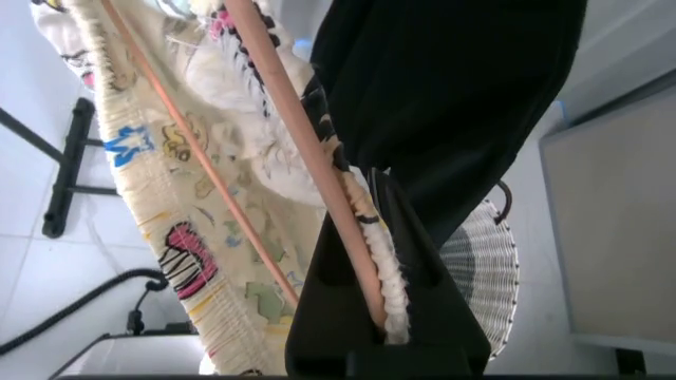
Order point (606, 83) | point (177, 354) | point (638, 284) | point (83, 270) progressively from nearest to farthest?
point (177, 354) → point (83, 270) → point (638, 284) → point (606, 83)

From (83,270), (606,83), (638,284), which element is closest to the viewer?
(83,270)

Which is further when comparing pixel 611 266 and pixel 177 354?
pixel 611 266

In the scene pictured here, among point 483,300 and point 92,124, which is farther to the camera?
point 92,124

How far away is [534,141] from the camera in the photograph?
1469 millimetres

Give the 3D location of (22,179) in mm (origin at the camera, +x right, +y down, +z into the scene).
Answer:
(-878, -31, 950)

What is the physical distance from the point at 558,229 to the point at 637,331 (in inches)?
16.08

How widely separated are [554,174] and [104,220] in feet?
5.354

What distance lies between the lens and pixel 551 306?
1286 millimetres

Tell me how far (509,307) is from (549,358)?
741 mm

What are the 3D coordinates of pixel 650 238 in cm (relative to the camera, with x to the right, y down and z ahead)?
(101.3, 15.2, 109.4)

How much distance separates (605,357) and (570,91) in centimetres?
107.5

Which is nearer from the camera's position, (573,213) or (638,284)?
(638,284)

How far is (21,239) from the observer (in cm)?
91.7

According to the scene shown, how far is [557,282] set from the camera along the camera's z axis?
1316mm

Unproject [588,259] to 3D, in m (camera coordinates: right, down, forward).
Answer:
(0.934, 0.252, 1.254)

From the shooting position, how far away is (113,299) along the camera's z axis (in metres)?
0.934

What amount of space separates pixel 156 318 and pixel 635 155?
1.603 meters

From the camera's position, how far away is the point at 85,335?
2.924 feet

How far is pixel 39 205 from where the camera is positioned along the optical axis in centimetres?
94.7

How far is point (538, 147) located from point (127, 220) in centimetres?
157.7

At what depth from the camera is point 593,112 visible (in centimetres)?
143.8

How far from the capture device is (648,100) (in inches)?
45.05
